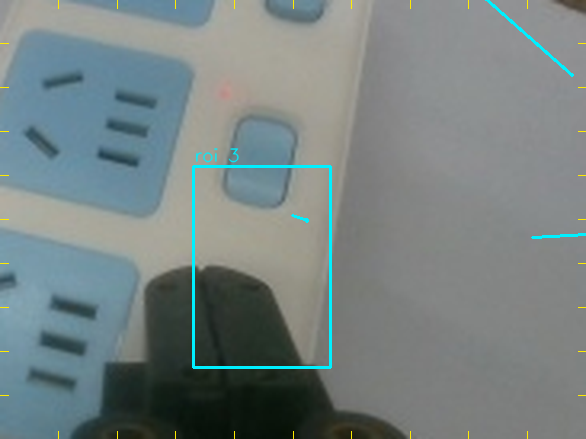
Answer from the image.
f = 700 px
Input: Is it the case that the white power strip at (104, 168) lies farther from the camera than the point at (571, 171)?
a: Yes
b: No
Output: b
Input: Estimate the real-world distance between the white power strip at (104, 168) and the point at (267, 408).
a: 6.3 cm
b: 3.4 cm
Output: a
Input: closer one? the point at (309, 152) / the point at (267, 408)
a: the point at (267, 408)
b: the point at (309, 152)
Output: a
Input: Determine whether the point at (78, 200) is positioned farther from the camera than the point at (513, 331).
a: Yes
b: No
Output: b
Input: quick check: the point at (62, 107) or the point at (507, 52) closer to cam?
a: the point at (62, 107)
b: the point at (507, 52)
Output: a
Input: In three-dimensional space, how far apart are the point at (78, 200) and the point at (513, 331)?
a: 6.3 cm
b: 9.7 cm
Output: b
